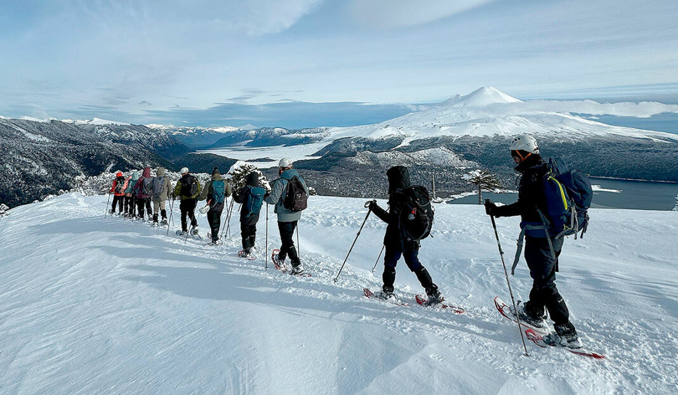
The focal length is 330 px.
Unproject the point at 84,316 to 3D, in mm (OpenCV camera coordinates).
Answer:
(-3963, 1856, 5055)

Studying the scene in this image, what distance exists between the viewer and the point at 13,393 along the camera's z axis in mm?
3373

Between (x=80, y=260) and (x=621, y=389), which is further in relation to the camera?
(x=80, y=260)

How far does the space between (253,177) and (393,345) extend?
5.31m

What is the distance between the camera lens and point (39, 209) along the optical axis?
909 inches

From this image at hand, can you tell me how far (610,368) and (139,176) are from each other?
56.4 feet

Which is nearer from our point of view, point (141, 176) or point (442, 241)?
point (442, 241)

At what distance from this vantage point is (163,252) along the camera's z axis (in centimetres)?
890

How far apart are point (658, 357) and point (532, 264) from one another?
65.2 inches

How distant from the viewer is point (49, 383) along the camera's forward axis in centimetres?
346

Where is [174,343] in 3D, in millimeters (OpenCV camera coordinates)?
(-2078, 1857, 4117)

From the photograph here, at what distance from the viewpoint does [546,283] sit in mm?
4176

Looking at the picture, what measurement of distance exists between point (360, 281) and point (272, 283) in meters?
1.78

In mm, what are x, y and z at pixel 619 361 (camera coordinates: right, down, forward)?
(3241, 1894, 3760)

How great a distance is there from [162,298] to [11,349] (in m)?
1.86

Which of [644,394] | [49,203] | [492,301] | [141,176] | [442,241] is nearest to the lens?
[644,394]

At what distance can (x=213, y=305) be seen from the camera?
5.33 m

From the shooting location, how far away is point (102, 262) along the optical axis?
7.96 m

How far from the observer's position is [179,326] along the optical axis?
4586 mm

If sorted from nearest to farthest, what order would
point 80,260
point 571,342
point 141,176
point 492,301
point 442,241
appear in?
point 571,342 < point 492,301 < point 80,260 < point 442,241 < point 141,176

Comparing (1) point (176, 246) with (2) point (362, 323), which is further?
(1) point (176, 246)

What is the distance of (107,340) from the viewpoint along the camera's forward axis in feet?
14.1

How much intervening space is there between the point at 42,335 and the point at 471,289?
719cm
